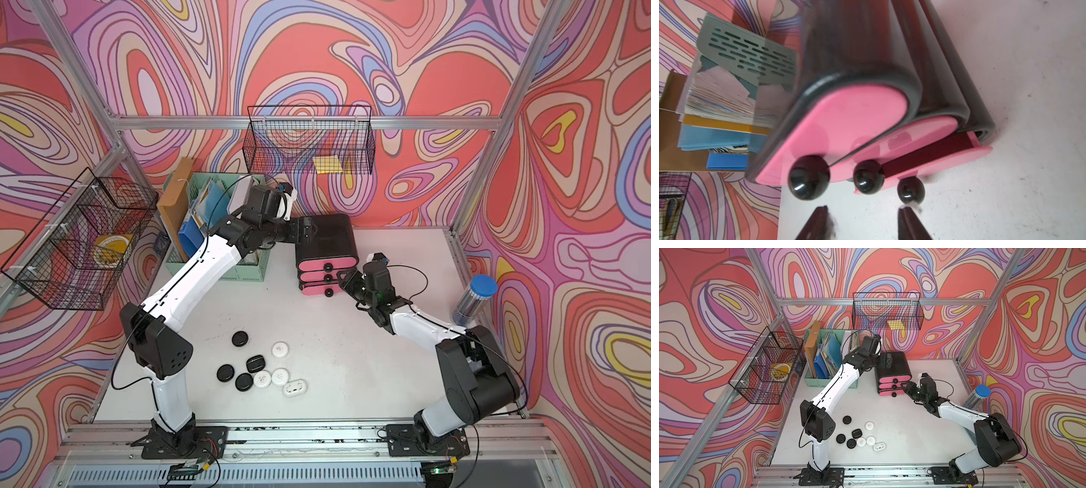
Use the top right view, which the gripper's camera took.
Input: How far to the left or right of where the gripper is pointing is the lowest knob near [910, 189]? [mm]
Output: The horizontal offset in the image from the tool tip to the lowest knob near [910, 189] is 45 mm to the right.
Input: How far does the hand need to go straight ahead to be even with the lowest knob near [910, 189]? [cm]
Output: Moving straight along its axis, the tool tip reaches the level of the lowest knob near [910, 189] after 6.7 cm.
